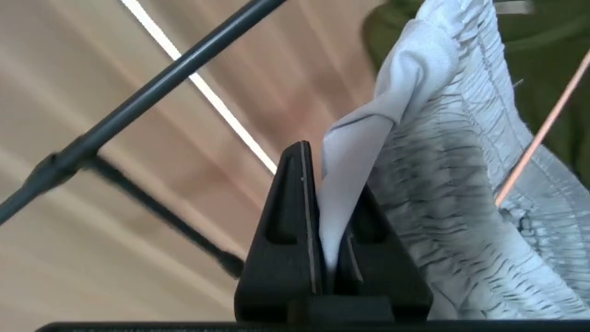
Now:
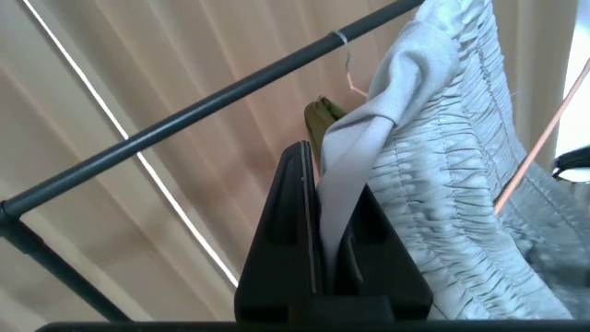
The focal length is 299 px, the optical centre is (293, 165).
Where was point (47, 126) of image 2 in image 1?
[115, 67]
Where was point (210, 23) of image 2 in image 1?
out of view
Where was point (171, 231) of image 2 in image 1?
[244, 165]
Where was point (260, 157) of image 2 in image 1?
[327, 79]
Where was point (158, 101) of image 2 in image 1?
[212, 26]
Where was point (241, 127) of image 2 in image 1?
[304, 46]
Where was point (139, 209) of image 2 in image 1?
[212, 145]
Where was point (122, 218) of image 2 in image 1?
[198, 154]
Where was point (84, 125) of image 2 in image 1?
[146, 62]
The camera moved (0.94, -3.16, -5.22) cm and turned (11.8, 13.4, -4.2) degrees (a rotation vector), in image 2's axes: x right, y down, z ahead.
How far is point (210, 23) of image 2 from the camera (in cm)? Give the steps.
Match in image 1: out of view, so can't triangulate
Depth by eye ≈ 57.3 cm
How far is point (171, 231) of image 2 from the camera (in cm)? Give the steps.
Match in image 1: (244, 165)
Lens distortion: small
Corrected for the turn = (244, 165) rotated by (-11.8, -13.4, 4.2) degrees = (164, 223)
Disparity in y = 223 - 231 = -8 px, too small to triangulate
Depth by eye ≈ 71.1 cm
